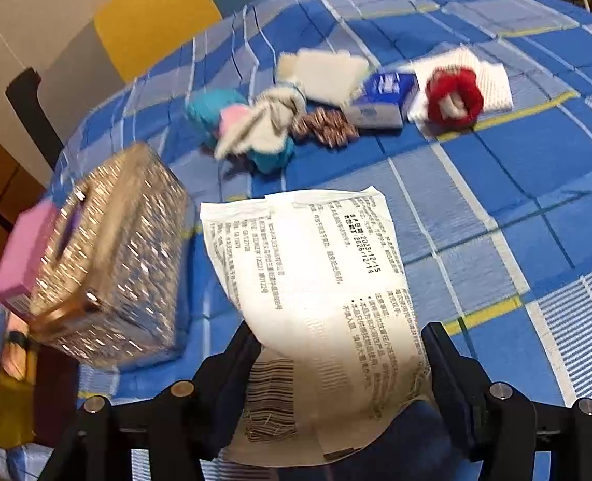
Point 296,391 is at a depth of 0.09 metres.
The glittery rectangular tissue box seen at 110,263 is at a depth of 0.18 metres.
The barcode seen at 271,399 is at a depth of 0.09 metres.
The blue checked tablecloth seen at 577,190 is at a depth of 0.15 metres.
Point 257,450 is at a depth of 0.09 metres.
